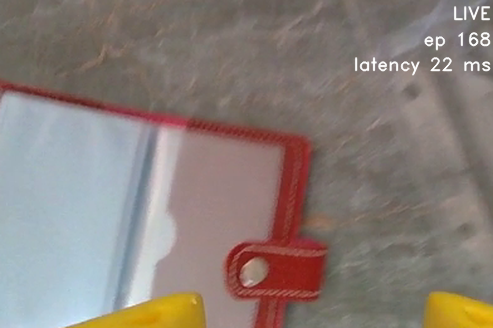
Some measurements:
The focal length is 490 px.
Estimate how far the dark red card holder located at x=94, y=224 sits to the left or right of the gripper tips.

left 9.4cm

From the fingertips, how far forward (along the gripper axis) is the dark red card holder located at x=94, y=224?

10.2cm

